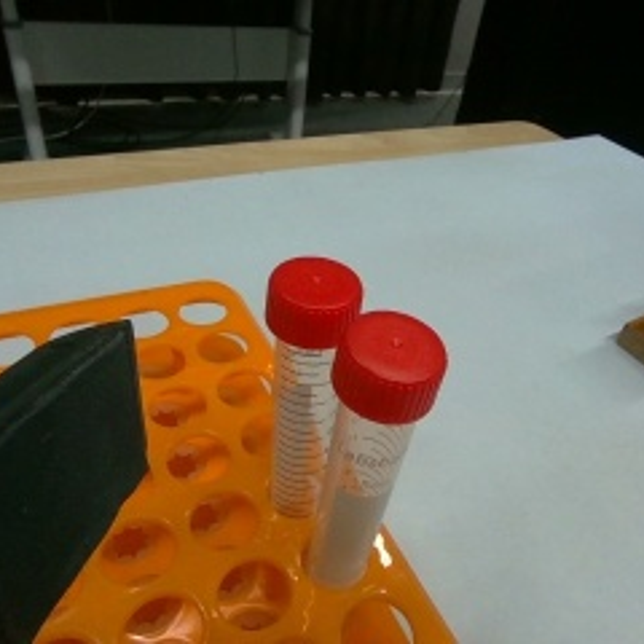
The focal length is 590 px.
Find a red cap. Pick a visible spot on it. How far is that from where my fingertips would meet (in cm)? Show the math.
Where the fingertips would meet: pixel (420, 361), depth ≈ 11.4 cm
Red cap: pixel (393, 360), depth ≈ 10.6 cm
Forward = object depth - fingertip depth = 10.6 - 11.4 = -0.8 cm
Right of the fingertips ≈ -0.5 cm
Down from the fingertips ≈ -0.1 cm
Straight-line distance = √(forward² + right² + down²) = √((-0.8)² + (-0.5)² + (-0.1)²) = 0.9 cm
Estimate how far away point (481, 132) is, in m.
0.646
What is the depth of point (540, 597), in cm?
20.8
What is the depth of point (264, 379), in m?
0.206
